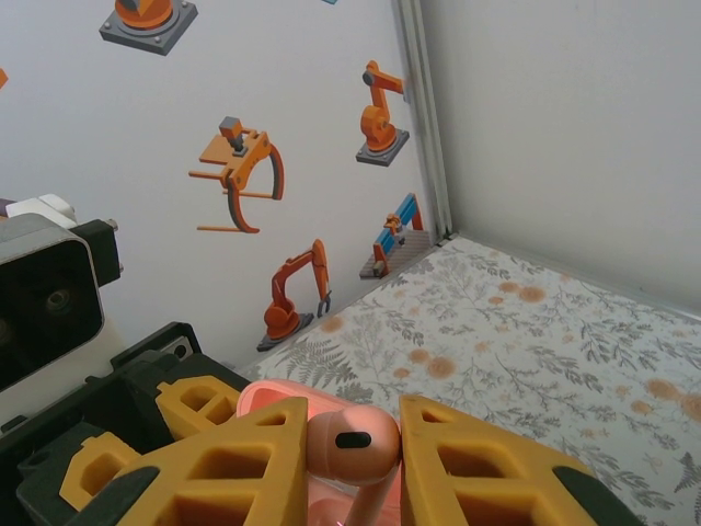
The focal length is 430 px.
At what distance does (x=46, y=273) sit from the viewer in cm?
12.6

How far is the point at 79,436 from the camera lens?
0.135 metres

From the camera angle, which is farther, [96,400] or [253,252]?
[253,252]

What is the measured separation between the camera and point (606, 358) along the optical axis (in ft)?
1.802

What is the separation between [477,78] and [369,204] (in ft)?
0.959

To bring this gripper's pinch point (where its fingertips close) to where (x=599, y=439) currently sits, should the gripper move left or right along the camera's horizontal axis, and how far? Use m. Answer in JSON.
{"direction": "right", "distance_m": 0.269}

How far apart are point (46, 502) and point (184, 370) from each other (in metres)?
0.055

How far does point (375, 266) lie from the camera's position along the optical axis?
900 mm

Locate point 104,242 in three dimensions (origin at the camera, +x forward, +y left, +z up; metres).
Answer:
(0.151, 0.087, 0.007)

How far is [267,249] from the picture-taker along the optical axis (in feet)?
2.454

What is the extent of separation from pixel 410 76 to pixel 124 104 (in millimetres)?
480

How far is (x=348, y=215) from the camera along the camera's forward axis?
821 mm

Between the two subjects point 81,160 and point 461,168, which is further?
point 461,168

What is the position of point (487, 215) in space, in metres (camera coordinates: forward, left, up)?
(0.888, -0.281, 0.096)

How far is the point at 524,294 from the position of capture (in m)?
0.692

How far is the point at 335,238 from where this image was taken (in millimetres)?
822

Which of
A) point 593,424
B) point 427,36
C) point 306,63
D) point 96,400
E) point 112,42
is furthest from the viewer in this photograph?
point 427,36

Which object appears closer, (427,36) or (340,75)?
(340,75)

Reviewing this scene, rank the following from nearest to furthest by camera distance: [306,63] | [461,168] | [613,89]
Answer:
1. [613,89]
2. [306,63]
3. [461,168]

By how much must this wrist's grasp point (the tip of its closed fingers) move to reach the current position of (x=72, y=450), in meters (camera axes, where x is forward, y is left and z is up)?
(0.036, 0.085, -0.023)

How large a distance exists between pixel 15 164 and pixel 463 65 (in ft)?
2.261

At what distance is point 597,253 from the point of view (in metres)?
0.712

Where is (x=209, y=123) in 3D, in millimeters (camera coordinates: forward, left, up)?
(630, 208, 203)

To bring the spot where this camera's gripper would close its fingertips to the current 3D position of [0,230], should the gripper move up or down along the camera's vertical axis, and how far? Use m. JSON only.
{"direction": "up", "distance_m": 0.043}

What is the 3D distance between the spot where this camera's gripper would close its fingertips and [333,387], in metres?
0.556

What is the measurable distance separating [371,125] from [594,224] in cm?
41.2

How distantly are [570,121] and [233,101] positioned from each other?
504mm
